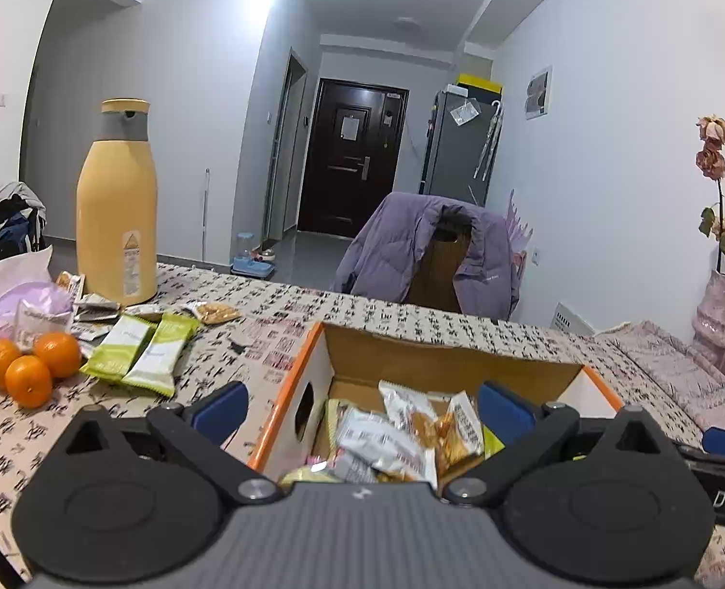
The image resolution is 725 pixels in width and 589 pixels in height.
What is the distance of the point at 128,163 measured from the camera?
1.328 ft

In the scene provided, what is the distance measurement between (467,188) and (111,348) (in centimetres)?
299.6

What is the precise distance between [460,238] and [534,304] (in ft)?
2.78

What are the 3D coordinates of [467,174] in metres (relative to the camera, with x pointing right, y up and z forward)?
(0.892, 1.025, 2.865)

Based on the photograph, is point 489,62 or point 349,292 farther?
point 489,62

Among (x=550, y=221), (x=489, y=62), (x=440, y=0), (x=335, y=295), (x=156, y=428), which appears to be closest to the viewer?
(x=156, y=428)

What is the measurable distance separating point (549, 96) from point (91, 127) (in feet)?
11.80

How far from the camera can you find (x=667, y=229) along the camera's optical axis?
82.8 cm

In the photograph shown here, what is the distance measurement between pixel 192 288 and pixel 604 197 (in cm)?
150.2

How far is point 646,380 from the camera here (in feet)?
1.65

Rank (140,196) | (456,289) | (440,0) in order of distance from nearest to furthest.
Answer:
1. (140,196)
2. (456,289)
3. (440,0)

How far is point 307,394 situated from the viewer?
30.1cm

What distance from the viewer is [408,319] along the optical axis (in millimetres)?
610

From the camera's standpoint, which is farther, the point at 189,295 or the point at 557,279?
the point at 557,279

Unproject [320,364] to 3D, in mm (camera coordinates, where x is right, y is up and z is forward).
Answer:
(-42, -69, 352)

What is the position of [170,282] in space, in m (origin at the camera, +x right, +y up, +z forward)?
(-0.344, 0.022, 0.582)

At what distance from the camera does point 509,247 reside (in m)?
1.19

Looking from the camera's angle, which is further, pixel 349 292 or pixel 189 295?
pixel 349 292

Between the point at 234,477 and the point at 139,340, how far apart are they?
379 mm

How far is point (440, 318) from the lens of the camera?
63.6cm

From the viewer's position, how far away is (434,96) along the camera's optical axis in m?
4.09

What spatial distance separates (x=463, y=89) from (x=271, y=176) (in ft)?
6.79

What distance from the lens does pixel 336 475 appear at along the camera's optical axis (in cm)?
20.6
